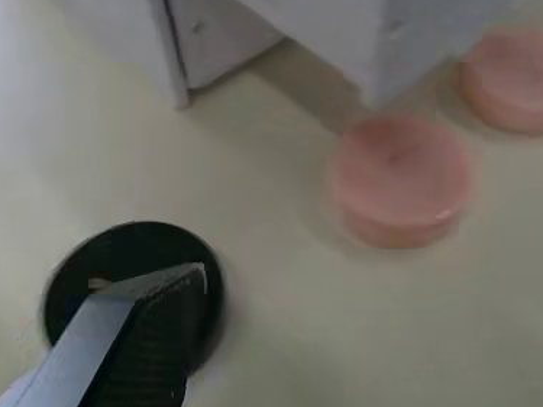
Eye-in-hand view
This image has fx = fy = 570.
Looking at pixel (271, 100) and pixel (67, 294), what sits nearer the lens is pixel (67, 294).
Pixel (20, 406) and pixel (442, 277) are 15.0 centimeters apart.
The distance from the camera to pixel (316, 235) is 20.2 centimeters.
